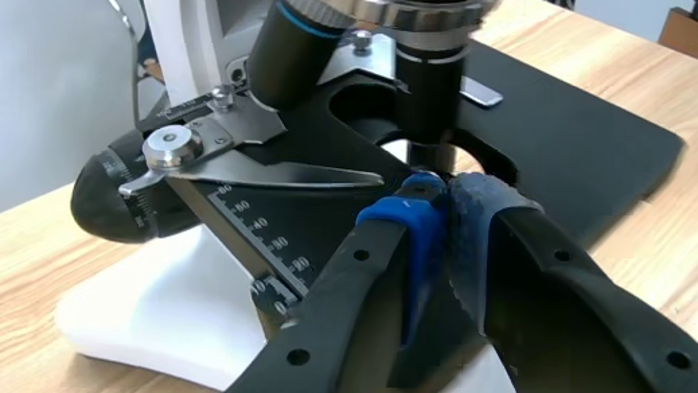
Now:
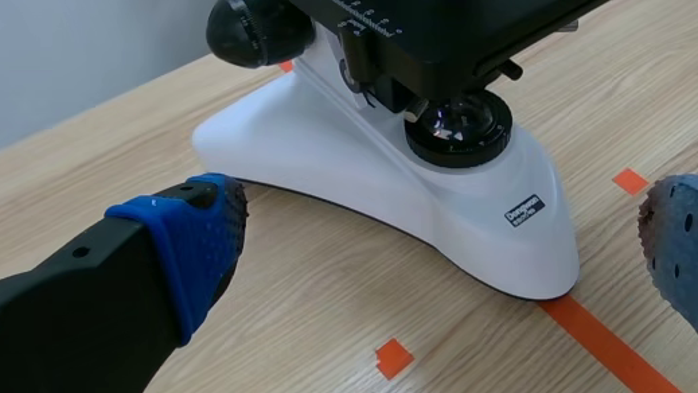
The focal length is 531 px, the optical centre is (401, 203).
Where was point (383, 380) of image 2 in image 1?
out of view
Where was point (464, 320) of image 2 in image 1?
out of view
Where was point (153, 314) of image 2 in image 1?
on the gripper
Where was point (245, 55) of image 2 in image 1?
[125, 232]
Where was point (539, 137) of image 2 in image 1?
hidden
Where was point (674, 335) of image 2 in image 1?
out of view
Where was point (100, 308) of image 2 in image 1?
on the gripper
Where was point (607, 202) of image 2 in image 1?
hidden
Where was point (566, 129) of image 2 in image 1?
hidden
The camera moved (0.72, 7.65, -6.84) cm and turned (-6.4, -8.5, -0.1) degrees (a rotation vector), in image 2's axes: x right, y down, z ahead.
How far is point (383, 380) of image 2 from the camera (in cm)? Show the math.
In image 1: out of view, so can't triangulate
Depth by eye: about 30.5 cm
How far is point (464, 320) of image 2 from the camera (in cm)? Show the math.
In image 1: out of view, so can't triangulate
Depth by eye: about 32.4 cm
